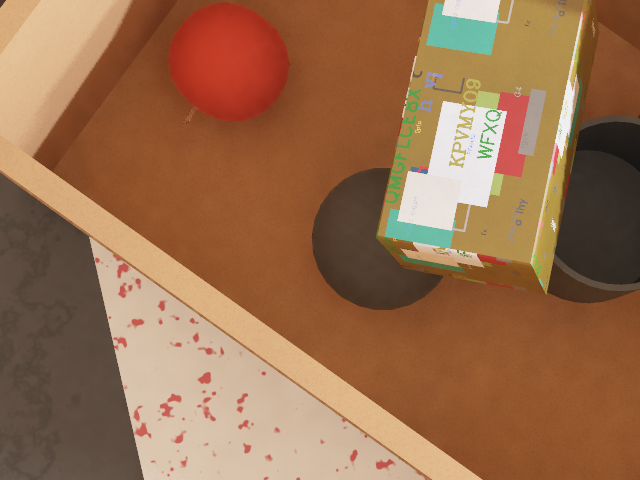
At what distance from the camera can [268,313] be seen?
0.89 meters

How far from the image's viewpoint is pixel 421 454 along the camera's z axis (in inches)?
26.29

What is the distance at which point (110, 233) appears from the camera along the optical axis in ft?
2.22

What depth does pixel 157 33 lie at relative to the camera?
0.90 m

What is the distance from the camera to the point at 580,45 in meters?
0.74

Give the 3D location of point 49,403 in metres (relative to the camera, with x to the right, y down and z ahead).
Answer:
(-0.141, 0.085, 0.891)

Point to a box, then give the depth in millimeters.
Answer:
(489, 139), 729 millimeters

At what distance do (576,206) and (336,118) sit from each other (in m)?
0.13

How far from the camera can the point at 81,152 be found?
0.90 m

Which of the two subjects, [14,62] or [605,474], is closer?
[14,62]

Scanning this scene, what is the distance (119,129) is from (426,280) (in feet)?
0.61

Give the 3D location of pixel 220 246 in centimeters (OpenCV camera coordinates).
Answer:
(-5.2, 0.3, 89.3)

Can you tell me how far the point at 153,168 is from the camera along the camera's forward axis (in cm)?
89.7

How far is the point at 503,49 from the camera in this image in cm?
73.5

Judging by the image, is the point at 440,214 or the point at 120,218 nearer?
the point at 440,214

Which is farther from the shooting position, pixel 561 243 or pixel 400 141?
pixel 561 243

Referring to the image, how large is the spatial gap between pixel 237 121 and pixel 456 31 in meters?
0.17

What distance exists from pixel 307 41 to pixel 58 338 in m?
0.20
